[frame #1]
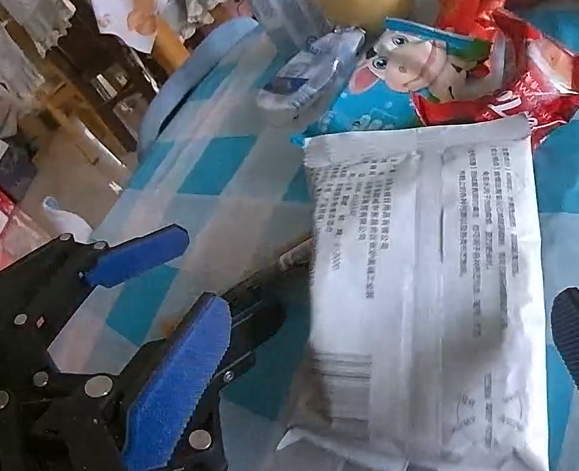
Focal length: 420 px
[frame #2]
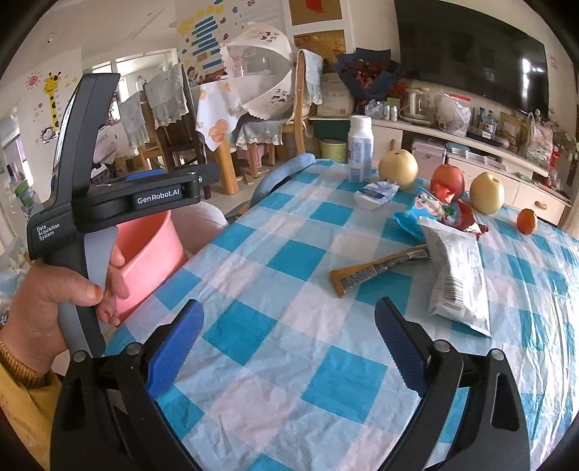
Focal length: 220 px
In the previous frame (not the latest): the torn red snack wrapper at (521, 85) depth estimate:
150 mm
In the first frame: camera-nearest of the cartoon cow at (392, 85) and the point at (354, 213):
the point at (354, 213)
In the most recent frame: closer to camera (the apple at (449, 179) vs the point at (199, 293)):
the point at (199, 293)
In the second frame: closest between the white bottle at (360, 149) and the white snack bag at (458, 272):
the white snack bag
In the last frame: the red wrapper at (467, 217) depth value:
261 mm
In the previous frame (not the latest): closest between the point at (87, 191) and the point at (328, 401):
the point at (328, 401)
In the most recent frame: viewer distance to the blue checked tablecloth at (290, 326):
200 mm
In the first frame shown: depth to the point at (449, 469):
113 mm
